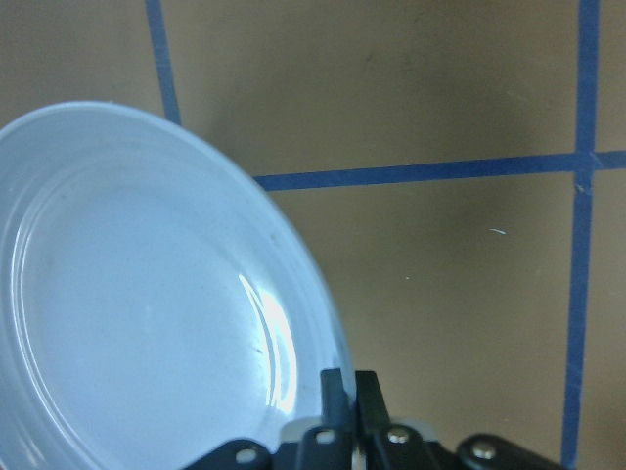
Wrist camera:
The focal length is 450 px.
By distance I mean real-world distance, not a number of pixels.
[INFO] Euclidean distance point <511, 153> to point <581, 164>: 3.8 cm.
[INFO] Euclidean distance point <347, 232> to point <168, 254>: 12.3 cm.
[INFO] Euclidean distance point <588, 103> to point <39, 90>: 33.3 cm.
[INFO] point <588, 103> farther than point <168, 254> by: 4.7 cm.
[INFO] excess range of point <424, 402> relative to point <581, 164>: 5.4 cm.
[INFO] point <511, 153> distance from lens: 25.6 cm.
[INFO] depth reading for point <39, 90>: 29.7 cm.
[INFO] camera-to-point <347, 232> distance: 28.5 cm.
